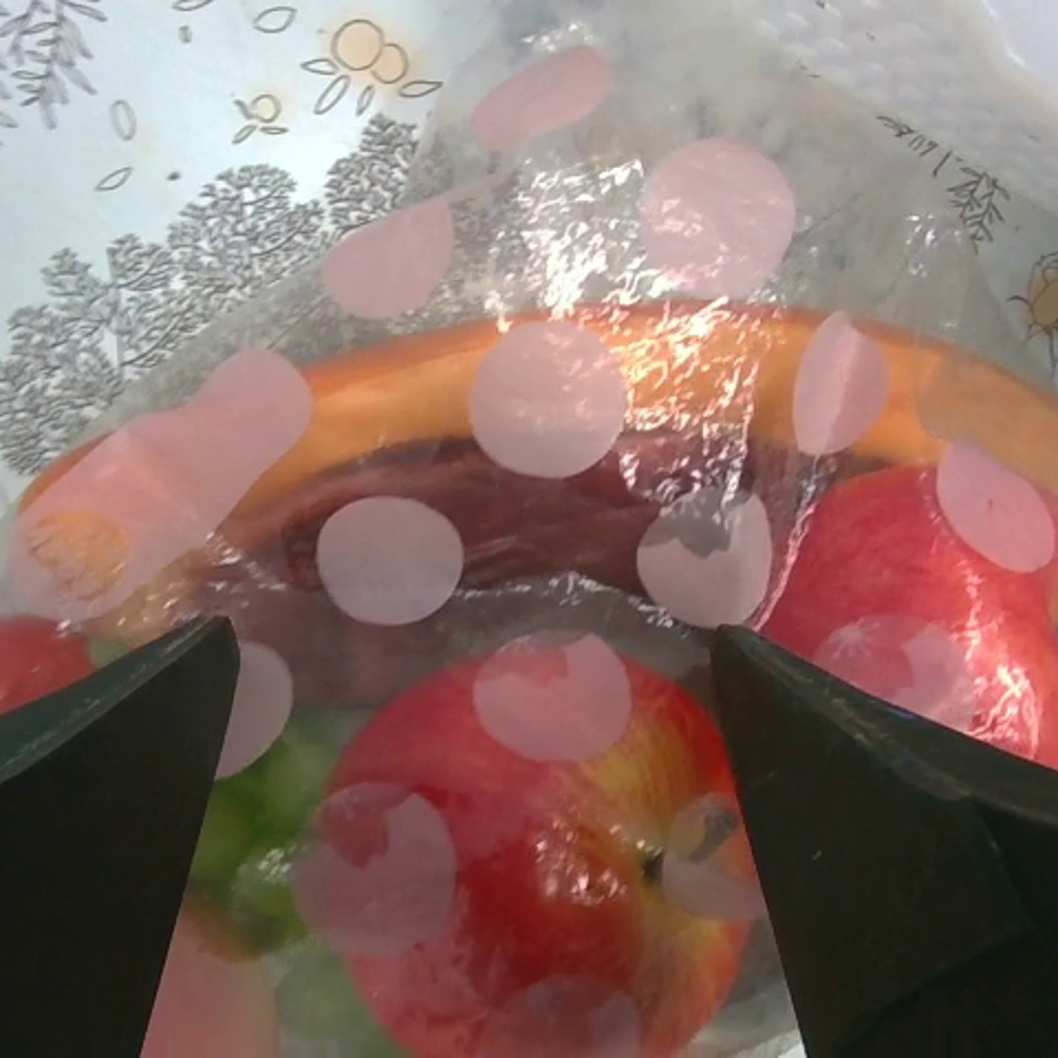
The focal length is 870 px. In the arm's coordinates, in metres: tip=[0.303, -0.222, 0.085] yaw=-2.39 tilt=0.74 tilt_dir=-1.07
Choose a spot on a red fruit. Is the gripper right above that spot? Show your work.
Red fruit: pixel (3, 662)
Where the gripper would land: (470, 641)
Gap right in the picture ≈ -0.077 m
Gap up in the picture ≈ -0.002 m
Picture right, in the arm's axes = (cos(yaw), sin(yaw)) = (cos(-2.39), sin(-2.39)) = (-0.731, -0.683)
Picture up, in the arm's axes = (-sin(yaw), cos(yaw)) = (0.683, -0.731)
Move = gap right * picture right + gap up * picture up = -0.077 * (-0.731, -0.683) + (-0.002) * (0.683, -0.731) = (0.055, 0.054) m
Target = tip + move = (0.303, -0.222) + (0.055, 0.054) = (0.358, -0.168) m
Length of the move = sqrt(0.055^2 + 0.054^2) = 0.077 m
Lined up (within 0.02 m)? 0.077 >= 0.02, so no
